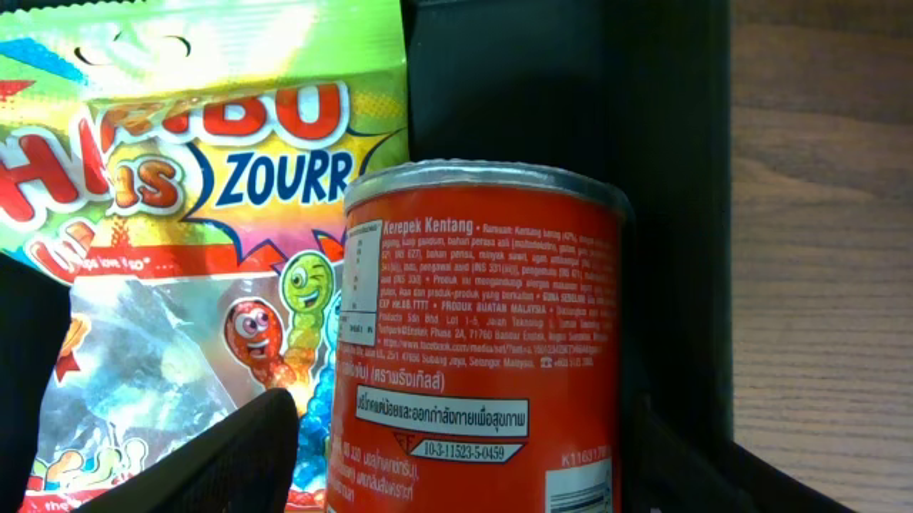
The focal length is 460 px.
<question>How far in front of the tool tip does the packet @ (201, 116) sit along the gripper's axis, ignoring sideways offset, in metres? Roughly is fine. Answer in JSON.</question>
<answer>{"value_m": 0.06}</answer>
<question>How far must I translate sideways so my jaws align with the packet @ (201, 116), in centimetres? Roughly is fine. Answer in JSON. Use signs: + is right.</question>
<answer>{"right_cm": -7}</answer>
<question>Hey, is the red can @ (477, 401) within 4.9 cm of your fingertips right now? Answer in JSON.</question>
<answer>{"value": true}</answer>
